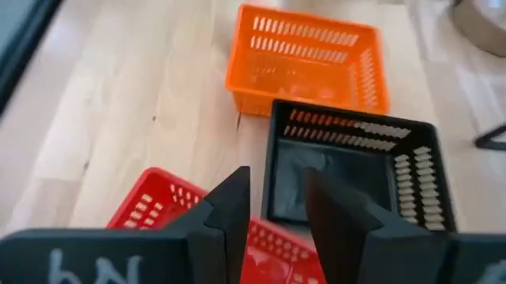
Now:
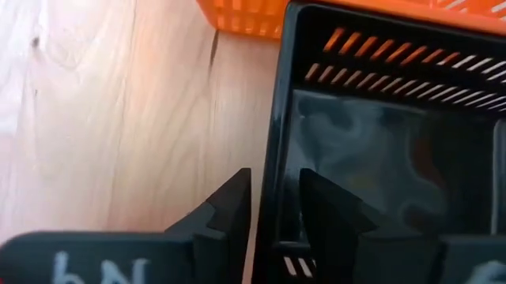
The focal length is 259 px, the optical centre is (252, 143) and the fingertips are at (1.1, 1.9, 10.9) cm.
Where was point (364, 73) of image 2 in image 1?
[311, 130]
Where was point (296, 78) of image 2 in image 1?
[279, 133]
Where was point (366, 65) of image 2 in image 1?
[310, 125]
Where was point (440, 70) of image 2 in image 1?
[348, 128]
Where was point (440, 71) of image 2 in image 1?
[348, 128]
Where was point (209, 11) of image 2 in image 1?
[238, 105]
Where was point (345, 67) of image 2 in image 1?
[301, 127]
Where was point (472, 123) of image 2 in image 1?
[373, 156]
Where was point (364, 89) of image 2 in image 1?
[314, 138]
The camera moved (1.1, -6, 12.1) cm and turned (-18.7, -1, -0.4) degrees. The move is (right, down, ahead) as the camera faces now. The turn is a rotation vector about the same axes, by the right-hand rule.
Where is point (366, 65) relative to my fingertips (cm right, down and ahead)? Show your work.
Match in image 1: (310, 125)
Lens distortion: small
Without the rotation = (310, 125) rotated by (18.7, 1, 0.4) degrees = (320, 35)
Parallax in x = 320 - 366 = -46 px
Pixels from centre = 320 - 252 = 68 px
Depth = (focal length * move right - pixels from centre * move ahead) / parallax = (259 * 1.1 - 68 * 12.1) / (-46) = (284.9 - 822.8) / (-46) = -537.9 / (-46) = 11.7 cm
Right of the camera = (x - centre x) * depth / focal length = (366 - 252) * 11.7 / 259 = 5.1 cm
Down from the camera = (y - centre y) * depth / focal length = (65 - 143) * 11.7 / 259 = -3.5 cm
Offset = (right, down, depth) - fingertips = (5.1, -3.5, 11.7) - (1.1, 1.9, 10.9) = (4.0, -5.4, 0.8) cm
Is that point where the fingertips would close? no
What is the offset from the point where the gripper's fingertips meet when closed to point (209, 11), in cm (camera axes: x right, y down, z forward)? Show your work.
Match in image 1: (238, 105)
Lens distortion: small
Without the rotation = (238, 105) rotated by (18.7, 1, 0.4) degrees = (242, 11)
Parallax in x = 242 - 209 = 33 px
Pixels from centre = 242 - 252 = -10 px
Depth = (focal length * move right - pixels from centre * move ahead) / parallax = (259 * 1.1 - (-10) * 12.1) / 33 = (284.9 - (-121)) / 33 = 405.9 / 33 = 12.3 cm
Right of the camera = (x - centre x) * depth / focal length = (209 - 252) * 12.3 / 259 = -2.0 cm
Down from the camera = (y - centre y) * depth / focal length = (11 - 143) * 12.3 / 259 = -6.3 cm
Offset = (right, down, depth) - fingertips = (-2.0, -6.3, 12.3) - (1.1, 1.9, 10.9) = (-3.1, -8.2, 1.4) cm
Is that point where the fingertips would close? no
